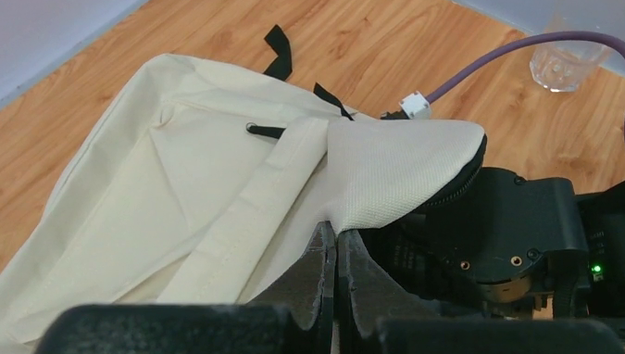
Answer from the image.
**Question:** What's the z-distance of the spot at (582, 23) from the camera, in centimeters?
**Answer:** 48.4 centimeters

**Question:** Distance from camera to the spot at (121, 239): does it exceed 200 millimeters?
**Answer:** yes

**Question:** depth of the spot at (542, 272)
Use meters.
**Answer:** 0.169 meters

